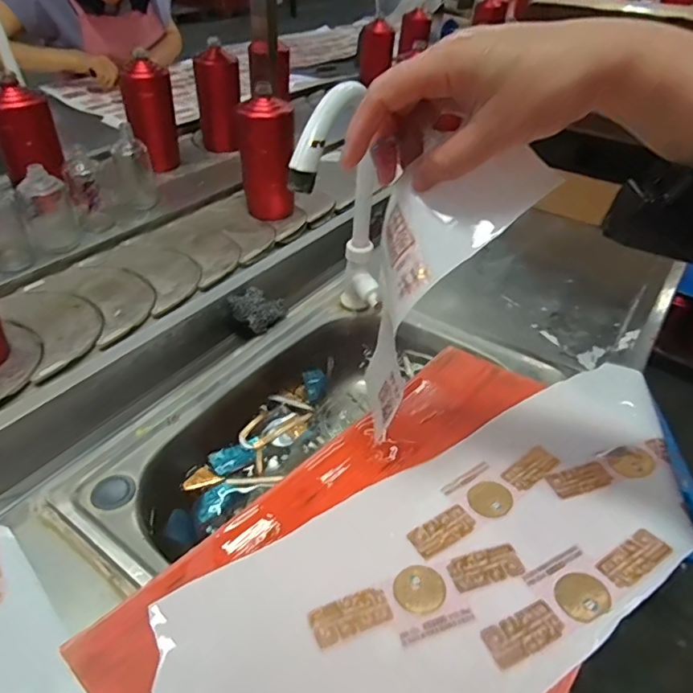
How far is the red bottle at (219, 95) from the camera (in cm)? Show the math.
Edge pixels: (213, 38), (224, 152)
Physical span: about 22.0 cm
Apparent span = sqrt((224 - 213)^2 + (152 - 38)^2) = 115 px
Focal length: about 530 px
Distance = focal length * physical span / apparent span = 530 * 22.0 / 115 = 101.4 cm
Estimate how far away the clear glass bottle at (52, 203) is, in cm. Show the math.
Edge pixels: (34, 163), (59, 254)
Physical span: about 12.7 cm
Apparent span = sqrt((59 - 34)^2 + (254 - 163)^2) = 94 px
Distance = focal length * physical span / apparent span = 530 * 12.7 / 94 = 71.6 cm
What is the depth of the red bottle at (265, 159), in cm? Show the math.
Edge pixels: (264, 82), (266, 221)
Physical span: about 21.4 cm
Apparent span = sqrt((266 - 264)^2 + (221 - 82)^2) = 139 px
Distance = focal length * physical span / apparent span = 530 * 21.4 / 139 = 81.6 cm
